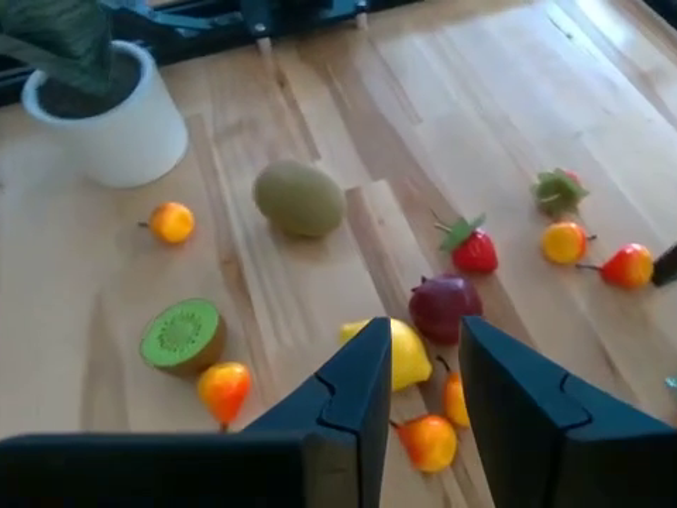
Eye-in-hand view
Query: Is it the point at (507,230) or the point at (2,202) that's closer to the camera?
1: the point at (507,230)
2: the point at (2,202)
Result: 1
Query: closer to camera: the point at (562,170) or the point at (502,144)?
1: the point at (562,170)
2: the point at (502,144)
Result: 1
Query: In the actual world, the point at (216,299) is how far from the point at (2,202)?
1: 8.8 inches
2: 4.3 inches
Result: 1
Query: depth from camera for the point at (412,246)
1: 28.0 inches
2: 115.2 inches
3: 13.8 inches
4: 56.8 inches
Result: 3
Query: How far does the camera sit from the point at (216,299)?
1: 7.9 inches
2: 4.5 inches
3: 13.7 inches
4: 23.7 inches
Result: 3
